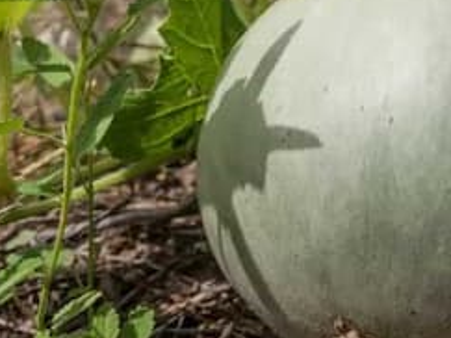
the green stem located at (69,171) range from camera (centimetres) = 68.8
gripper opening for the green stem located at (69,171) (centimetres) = 0.4
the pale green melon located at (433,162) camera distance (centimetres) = 65.9
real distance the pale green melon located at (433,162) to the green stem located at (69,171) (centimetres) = 15.8
